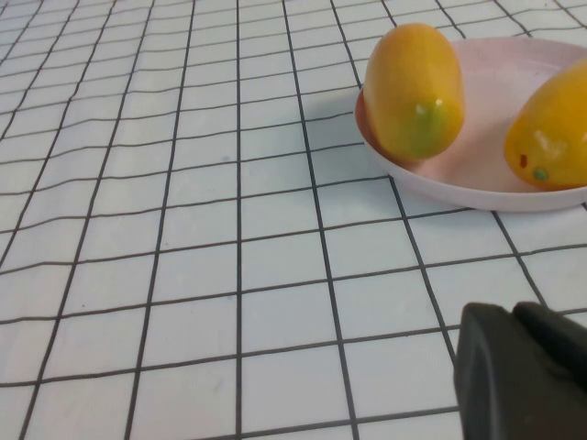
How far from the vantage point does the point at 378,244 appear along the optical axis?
1.020 ft

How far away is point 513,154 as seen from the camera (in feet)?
1.004

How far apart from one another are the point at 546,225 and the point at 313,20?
354 millimetres

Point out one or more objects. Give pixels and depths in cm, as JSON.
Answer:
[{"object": "checked cloth", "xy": [184, 230], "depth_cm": 34.7}]

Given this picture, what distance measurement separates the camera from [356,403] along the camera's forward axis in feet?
0.793

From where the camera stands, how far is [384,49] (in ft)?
1.131

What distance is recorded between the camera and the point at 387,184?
0.349 m

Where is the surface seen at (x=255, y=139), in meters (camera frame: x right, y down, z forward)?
(-0.026, -0.066, 0.413)

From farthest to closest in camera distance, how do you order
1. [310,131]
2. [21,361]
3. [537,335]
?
[310,131], [21,361], [537,335]

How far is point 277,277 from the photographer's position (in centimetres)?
30.5

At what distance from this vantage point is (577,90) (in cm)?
29.0

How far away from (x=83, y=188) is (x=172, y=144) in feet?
0.241

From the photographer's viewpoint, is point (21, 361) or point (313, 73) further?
point (313, 73)

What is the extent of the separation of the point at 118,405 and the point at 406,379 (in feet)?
0.437

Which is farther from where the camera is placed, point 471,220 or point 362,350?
point 471,220

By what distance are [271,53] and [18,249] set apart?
287mm

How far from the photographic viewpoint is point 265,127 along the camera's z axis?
424 millimetres

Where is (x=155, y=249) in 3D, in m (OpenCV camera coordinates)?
(-0.082, 0.014, 0.338)
